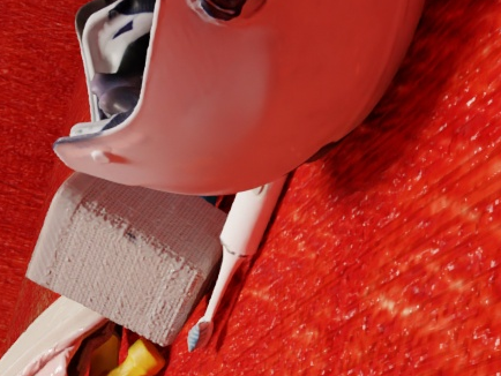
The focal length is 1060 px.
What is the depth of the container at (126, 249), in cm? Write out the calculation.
Endpoints: (49, 206), (210, 286)
True size ≈ 12.8 cm
Size in pixels = sqrt((210 - 49)^2 + (286 - 206)^2) = 180 px
Distance from the camera = focal length * true size / size in pixels = 1060 * 12.8 / 180 = 75.4 cm
